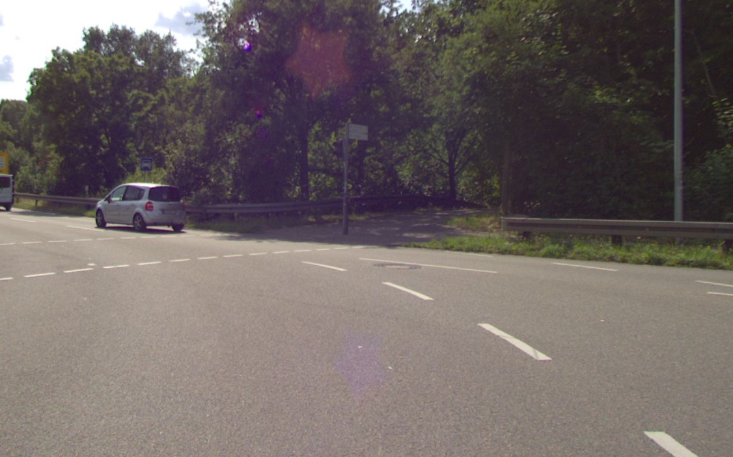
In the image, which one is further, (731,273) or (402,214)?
(402,214)

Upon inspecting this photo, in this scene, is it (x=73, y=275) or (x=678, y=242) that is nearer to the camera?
(x=73, y=275)

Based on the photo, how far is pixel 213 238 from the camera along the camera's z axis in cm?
1890

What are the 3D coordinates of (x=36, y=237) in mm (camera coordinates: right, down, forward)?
(-9420, 296, 17508)

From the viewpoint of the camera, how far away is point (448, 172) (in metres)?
37.9

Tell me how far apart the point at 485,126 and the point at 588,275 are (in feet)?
33.0

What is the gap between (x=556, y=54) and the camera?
19.1 metres

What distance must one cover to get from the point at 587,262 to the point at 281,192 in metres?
13.6

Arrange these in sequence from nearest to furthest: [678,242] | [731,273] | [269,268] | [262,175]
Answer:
[269,268] → [731,273] → [678,242] → [262,175]

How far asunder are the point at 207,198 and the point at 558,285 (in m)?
16.1

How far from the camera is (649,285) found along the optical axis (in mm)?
10365

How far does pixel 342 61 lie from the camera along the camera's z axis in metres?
23.6

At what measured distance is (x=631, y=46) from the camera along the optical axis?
27468mm

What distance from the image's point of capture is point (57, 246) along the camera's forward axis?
1488cm

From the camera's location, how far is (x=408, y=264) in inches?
495

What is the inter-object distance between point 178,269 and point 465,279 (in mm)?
4786

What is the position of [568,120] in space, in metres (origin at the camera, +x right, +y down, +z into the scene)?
(5.44, -2.91, 18.68)

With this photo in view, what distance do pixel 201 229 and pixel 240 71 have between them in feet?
19.6

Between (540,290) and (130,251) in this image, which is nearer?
(540,290)

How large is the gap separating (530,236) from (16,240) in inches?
552

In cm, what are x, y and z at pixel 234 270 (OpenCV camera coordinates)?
(-229, 72, 1106)

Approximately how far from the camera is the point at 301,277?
1026 centimetres

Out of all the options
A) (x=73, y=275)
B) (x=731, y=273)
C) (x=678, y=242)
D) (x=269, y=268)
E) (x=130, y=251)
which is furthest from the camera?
(x=678, y=242)
